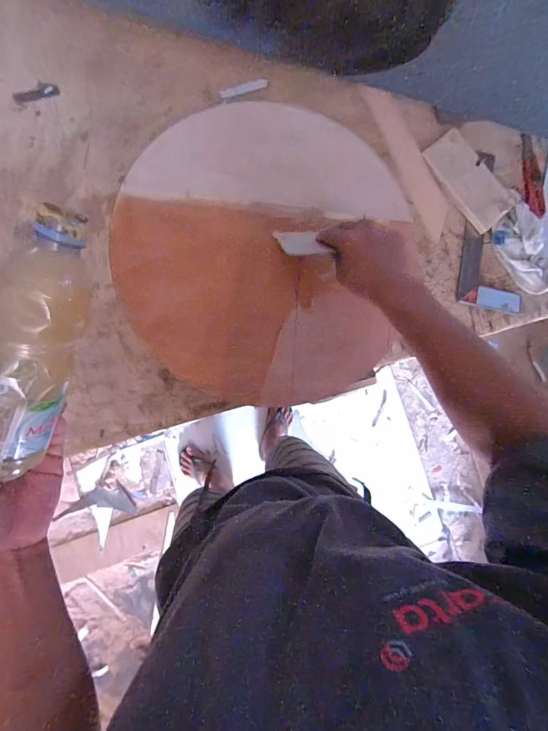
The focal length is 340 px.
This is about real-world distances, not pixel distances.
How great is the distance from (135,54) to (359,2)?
0.38 m

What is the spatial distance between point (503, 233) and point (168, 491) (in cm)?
128.6

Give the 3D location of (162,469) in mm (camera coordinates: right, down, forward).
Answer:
(-423, 395, 1302)

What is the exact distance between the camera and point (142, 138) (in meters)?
0.57

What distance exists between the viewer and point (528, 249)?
64.2 centimetres

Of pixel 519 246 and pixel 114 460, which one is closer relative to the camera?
pixel 519 246

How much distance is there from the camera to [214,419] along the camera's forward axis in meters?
1.34

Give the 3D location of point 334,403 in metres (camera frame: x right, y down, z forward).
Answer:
(0.249, 0.157, 1.407)

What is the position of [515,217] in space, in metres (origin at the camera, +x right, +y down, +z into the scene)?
(0.452, -0.275, 0.641)

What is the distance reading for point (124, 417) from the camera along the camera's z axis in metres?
0.57

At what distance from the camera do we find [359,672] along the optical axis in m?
0.28

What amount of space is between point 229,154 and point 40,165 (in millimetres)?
307

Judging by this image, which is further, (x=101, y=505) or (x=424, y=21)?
(x=101, y=505)

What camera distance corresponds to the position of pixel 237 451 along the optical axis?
1336mm

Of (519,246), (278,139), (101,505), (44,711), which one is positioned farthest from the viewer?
(101,505)

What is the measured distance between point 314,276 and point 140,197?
0.29 m

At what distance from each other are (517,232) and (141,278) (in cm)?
68.5

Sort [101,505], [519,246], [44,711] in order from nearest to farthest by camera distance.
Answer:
[44,711] → [519,246] → [101,505]

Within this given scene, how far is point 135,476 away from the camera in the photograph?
1.28m

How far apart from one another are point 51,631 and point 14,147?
0.67 meters

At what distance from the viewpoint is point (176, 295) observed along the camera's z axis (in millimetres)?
569

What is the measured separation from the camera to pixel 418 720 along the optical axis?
10.00 inches
